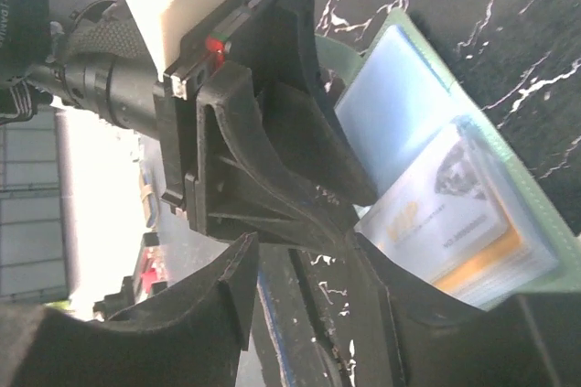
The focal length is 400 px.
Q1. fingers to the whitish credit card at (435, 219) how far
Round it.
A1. 3 in

